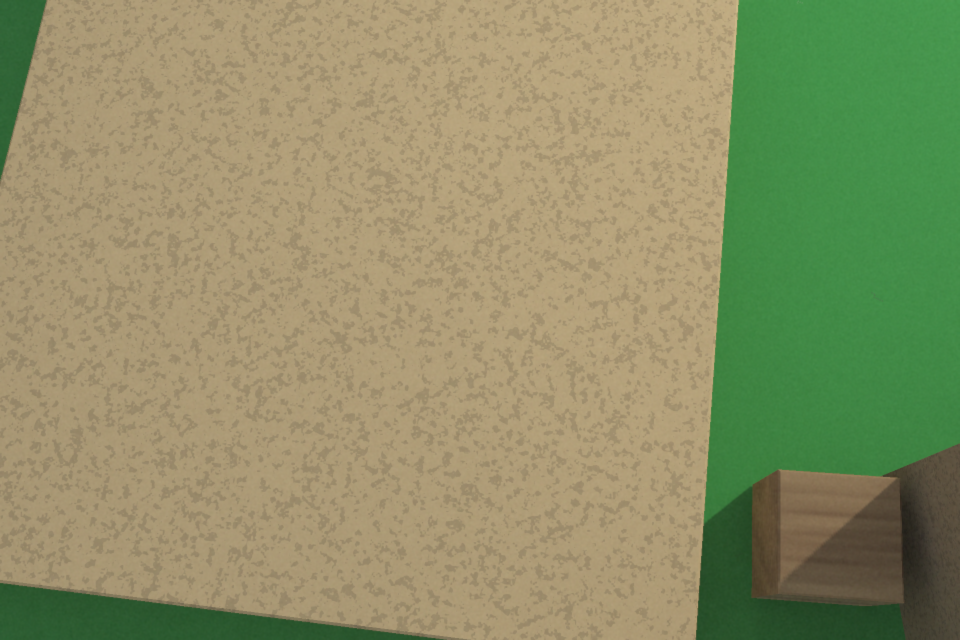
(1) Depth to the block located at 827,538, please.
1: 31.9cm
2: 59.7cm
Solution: 1
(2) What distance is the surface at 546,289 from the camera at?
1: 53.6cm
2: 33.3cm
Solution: 2
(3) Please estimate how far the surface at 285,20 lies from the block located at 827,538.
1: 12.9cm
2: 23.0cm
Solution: 2
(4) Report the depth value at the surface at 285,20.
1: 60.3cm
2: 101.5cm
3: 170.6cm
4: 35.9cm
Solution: 4
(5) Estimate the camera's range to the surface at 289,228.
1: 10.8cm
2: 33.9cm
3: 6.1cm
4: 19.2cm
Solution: 2
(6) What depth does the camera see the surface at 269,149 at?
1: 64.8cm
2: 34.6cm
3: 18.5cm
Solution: 2
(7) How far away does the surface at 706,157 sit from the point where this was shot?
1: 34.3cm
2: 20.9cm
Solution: 1
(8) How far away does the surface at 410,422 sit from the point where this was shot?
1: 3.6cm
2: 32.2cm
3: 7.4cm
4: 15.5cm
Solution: 2
